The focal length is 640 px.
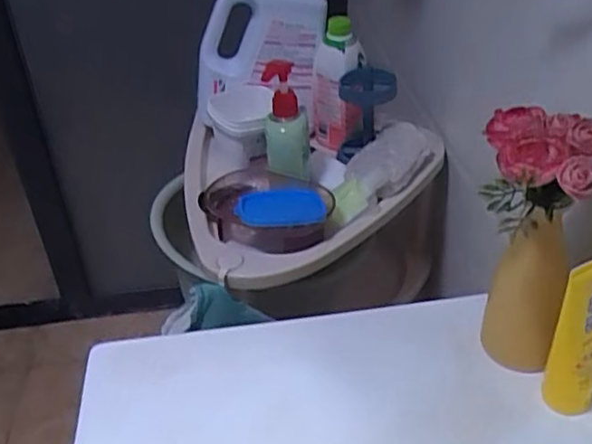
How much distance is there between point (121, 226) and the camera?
1.74 m

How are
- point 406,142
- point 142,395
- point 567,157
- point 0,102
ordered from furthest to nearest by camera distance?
point 0,102 > point 406,142 > point 142,395 > point 567,157

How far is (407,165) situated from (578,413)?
38.3 cm

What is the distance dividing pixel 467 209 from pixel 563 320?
0.48 meters

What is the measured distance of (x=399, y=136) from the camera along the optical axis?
0.87 meters

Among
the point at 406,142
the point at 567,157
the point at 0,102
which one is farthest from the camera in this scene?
the point at 0,102

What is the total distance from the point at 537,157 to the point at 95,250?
157.0 centimetres

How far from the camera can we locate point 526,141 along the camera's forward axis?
0.44 metres

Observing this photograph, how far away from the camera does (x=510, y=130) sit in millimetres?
453

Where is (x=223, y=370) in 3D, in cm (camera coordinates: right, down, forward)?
(-6.7, 13.7, 59.3)

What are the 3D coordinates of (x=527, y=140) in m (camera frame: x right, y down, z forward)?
(0.160, -0.056, 0.440)

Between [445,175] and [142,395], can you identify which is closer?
[142,395]

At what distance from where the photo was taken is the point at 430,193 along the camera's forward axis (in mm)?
938

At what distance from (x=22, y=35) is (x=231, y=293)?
1138 millimetres

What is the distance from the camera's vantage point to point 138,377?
59.3cm

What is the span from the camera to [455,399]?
54.7 cm

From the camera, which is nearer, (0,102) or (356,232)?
(356,232)

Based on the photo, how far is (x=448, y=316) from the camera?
24.19 inches

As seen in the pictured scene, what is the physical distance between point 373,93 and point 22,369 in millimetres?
1475

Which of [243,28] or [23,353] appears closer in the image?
[243,28]

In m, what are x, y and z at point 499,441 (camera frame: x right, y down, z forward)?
(0.162, 0.175, 0.511)

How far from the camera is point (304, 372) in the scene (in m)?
0.58

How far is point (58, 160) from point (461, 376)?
145.5cm
